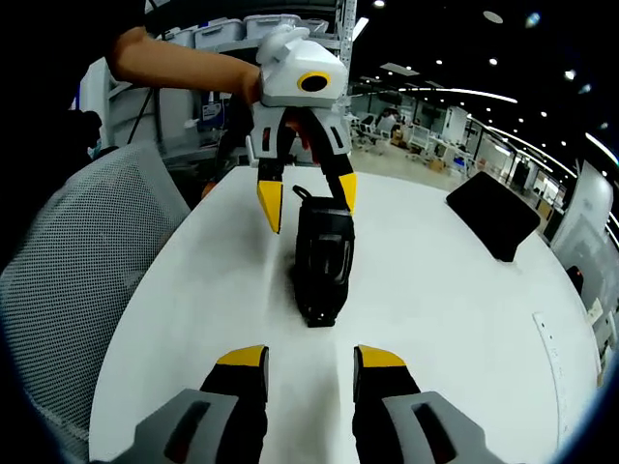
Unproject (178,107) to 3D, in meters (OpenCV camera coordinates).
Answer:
(-1.459, -1.509, 1.490)

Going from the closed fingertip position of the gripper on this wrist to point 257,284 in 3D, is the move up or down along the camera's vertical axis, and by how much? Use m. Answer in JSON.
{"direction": "up", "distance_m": 0.022}

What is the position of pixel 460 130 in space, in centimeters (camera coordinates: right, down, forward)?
(381.8, -296.1, 360.4)

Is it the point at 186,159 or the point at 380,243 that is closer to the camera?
the point at 380,243

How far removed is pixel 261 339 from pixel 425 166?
429.2 cm

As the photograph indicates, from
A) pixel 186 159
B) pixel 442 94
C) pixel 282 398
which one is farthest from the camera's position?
pixel 442 94

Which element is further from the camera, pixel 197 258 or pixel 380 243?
pixel 380 243

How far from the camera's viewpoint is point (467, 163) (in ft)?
10.771

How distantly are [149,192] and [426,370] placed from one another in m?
0.417

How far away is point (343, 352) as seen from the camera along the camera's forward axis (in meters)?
0.156

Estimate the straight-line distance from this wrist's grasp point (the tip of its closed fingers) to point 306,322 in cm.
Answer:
5.2

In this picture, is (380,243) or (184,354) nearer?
(184,354)

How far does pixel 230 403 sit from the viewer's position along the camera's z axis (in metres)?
0.050

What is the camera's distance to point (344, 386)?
132 millimetres

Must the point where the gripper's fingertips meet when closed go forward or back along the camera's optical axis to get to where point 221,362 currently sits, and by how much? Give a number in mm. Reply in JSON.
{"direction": "back", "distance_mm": 47}

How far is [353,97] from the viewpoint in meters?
4.354

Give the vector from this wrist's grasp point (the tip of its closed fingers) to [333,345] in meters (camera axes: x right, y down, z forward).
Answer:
(0.014, 0.023, 0.035)

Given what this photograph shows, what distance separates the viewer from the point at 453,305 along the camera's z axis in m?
0.197

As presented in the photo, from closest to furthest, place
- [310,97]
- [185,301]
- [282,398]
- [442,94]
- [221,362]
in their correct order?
[221,362] → [282,398] → [310,97] → [185,301] → [442,94]

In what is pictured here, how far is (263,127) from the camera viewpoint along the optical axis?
168 mm

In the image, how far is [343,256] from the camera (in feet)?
0.515

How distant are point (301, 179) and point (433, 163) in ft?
13.312

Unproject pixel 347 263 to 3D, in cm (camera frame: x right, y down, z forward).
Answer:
(2.8, 1.4, 16.2)

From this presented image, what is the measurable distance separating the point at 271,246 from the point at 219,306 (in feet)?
0.329

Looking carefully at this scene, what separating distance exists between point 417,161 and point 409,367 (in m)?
4.423

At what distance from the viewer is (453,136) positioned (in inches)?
150.08

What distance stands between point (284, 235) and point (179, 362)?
199 millimetres
